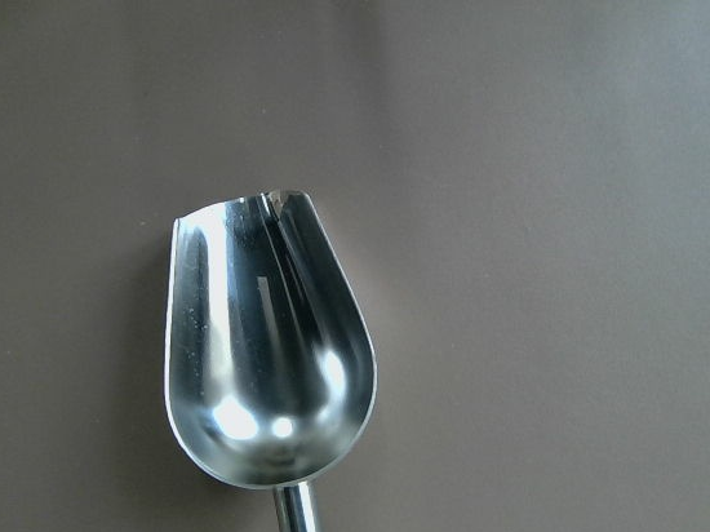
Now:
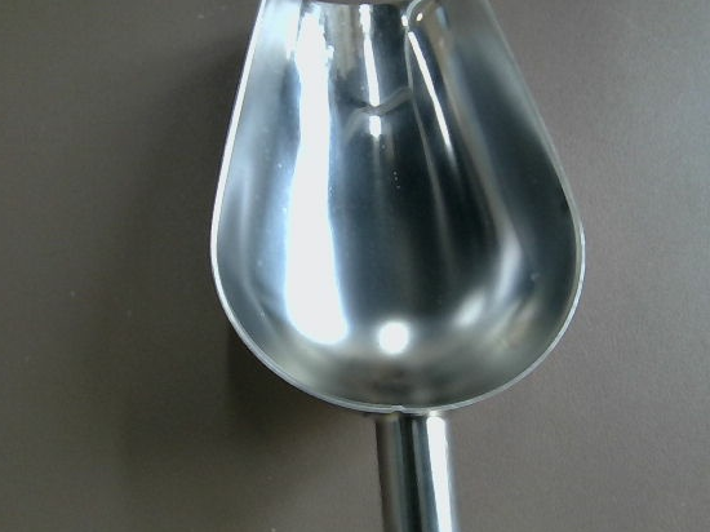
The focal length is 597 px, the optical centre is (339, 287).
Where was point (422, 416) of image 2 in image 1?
[295, 486]
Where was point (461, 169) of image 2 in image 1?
[314, 315]
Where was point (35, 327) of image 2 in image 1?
[77, 444]
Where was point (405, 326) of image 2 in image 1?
[289, 420]
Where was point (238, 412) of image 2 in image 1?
[207, 478]
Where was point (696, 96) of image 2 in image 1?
[474, 224]
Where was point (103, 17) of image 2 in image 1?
[79, 234]
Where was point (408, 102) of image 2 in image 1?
[279, 270]
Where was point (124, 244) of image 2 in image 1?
[120, 384]
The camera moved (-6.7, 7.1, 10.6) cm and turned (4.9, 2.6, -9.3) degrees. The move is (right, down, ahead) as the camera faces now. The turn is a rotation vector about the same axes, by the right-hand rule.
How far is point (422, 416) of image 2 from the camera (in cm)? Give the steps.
Match in image 1: (295, 486)
Lens distortion: small
Without the rotation = (295, 486) rotated by (-4.9, -2.6, 9.3) degrees = (229, 533)
Disparity in x = 229 − 422 = -193 px
Pixels from centre = 229 − 339 = -110 px
Depth = (focal length × move right − pixels from centre × move ahead) ÷ disparity = (597 × (-6.7) − (-110) × 10.6) ÷ (-193) = (-3999.9 − (-1166)) ÷ (-193) = -2833.9 ÷ (-193) = 14.7 cm
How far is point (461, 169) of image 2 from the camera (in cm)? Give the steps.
Match in image 1: (314, 315)
Lens distortion: small
Without the rotation = (314, 315) rotated by (-4.9, -2.6, 9.3) degrees = (278, 360)
Disparity in y = 360 − 169 = 191 px
Pixels from centre = 360 − 287 = 73 px
Depth = (focal length × move down − pixels from centre × move ahead) ÷ disparity = (597 × 7.1 − 73 × 10.6) ÷ 191 = (4238.7 − 773.8) ÷ 191 = 3464.9 ÷ 191 = 18.1 cm
